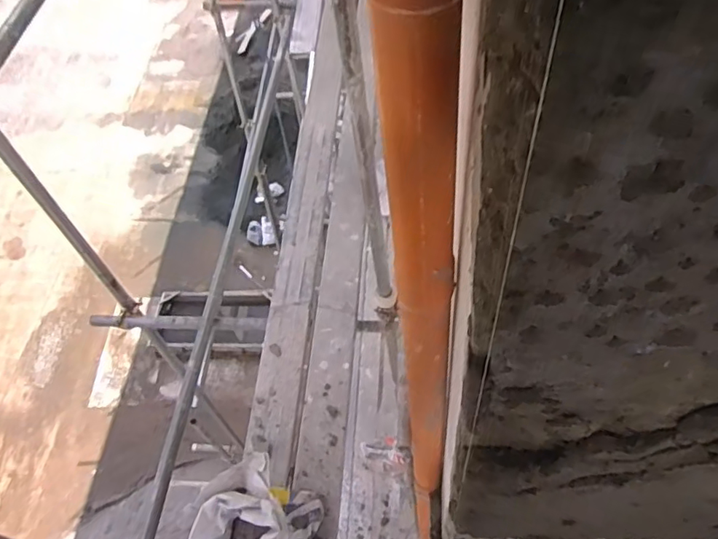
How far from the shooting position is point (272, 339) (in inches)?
70.76

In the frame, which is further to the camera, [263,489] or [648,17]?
[263,489]

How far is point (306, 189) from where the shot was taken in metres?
2.212

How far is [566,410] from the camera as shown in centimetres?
69.2

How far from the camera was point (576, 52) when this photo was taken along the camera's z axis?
1.035ft

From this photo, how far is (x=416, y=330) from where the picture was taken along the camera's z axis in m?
1.078

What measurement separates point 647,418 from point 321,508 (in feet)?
3.251

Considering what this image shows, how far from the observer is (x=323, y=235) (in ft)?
6.790

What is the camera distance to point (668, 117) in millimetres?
337

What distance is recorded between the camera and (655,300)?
1.567 ft

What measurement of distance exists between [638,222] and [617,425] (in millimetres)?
432

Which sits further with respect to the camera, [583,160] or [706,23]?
[583,160]

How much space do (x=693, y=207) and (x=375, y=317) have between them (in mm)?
1536

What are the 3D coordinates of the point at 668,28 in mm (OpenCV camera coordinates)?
(167, -127, 301)

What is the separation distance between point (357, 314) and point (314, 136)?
883mm

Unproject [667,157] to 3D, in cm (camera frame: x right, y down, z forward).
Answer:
(20.4, -7.1, 35.8)

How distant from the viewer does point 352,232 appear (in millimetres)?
2051

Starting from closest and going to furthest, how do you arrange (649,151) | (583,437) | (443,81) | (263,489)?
(649,151), (443,81), (583,437), (263,489)

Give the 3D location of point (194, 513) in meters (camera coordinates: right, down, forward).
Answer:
(-0.435, 0.654, 1.386)

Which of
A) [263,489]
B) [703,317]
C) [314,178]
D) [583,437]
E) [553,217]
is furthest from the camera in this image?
[314,178]

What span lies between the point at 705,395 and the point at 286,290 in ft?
4.700

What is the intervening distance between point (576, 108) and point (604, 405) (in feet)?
1.542

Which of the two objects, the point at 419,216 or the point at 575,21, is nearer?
the point at 575,21
